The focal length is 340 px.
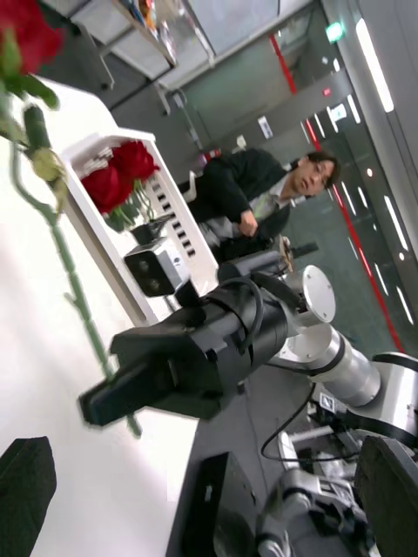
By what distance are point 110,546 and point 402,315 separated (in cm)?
570.4

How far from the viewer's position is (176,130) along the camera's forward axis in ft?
15.033

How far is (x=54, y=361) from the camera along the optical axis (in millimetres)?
419

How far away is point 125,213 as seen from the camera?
0.673m

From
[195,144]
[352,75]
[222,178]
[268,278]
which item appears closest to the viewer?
[268,278]

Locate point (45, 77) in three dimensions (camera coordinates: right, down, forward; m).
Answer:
(-1.023, -1.283, 2.142)

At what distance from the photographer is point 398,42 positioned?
3.818 m

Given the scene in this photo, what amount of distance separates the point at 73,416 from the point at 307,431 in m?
4.100

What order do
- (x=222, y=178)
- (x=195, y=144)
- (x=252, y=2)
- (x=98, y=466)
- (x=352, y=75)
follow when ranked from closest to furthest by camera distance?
(x=98, y=466) → (x=222, y=178) → (x=252, y=2) → (x=352, y=75) → (x=195, y=144)

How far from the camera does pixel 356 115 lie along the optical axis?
177.59 inches

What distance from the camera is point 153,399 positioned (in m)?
0.252

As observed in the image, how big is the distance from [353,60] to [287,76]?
825 millimetres

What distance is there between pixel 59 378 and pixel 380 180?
521.0 centimetres

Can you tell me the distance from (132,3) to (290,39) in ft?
10.713

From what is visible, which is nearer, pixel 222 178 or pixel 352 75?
pixel 222 178

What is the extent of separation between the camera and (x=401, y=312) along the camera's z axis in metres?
5.162

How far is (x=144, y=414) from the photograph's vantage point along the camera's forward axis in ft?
1.766

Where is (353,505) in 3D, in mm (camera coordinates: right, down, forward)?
(616, 953, 1418)

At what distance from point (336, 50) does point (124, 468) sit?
5320mm

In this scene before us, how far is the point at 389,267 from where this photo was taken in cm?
499.5

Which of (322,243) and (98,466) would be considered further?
(322,243)

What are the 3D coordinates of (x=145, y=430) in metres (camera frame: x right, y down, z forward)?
(-0.094, 0.233, 0.522)

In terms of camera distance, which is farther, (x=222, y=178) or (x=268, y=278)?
(x=222, y=178)
